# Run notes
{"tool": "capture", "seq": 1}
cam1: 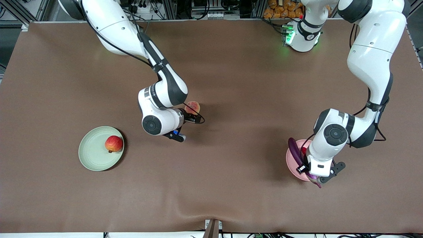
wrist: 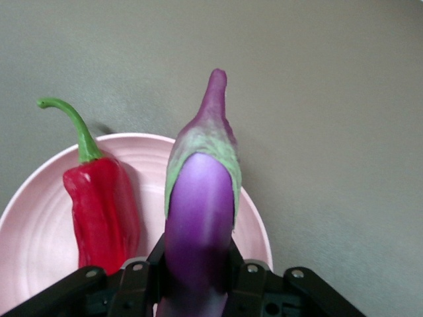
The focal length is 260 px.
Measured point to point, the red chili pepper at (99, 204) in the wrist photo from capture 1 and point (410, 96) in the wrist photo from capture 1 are 260mm apart.
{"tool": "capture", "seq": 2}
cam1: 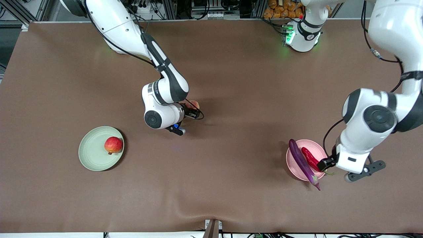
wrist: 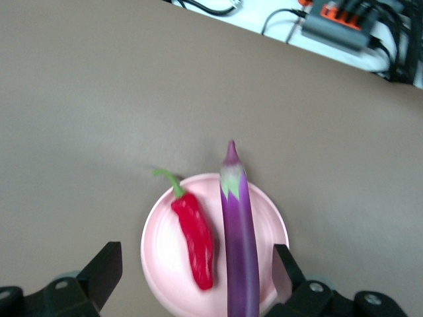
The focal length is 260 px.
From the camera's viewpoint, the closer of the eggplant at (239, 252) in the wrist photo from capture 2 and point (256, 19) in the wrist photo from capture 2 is the eggplant at (239, 252) in the wrist photo from capture 2.
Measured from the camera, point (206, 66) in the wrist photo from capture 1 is 213mm away.
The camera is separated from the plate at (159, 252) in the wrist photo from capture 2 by 358mm.
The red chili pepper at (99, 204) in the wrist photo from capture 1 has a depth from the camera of 161mm.
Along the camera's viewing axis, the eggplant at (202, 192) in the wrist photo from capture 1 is 109mm out.
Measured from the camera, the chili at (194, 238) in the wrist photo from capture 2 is 329mm away.
